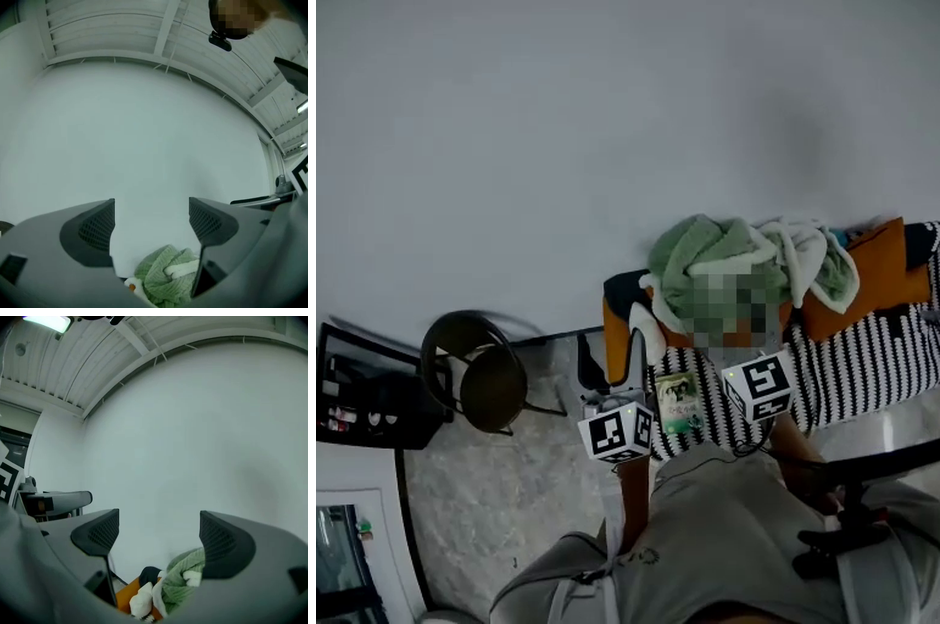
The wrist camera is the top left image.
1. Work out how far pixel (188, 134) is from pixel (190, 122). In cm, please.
15.4 centimetres
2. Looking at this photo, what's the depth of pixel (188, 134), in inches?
29.1 inches
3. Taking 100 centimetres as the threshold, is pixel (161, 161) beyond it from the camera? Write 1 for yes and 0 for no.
0
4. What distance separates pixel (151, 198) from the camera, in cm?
50.6 centimetres
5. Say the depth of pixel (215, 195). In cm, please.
59.7 centimetres
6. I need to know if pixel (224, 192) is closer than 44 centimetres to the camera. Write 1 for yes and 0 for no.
0
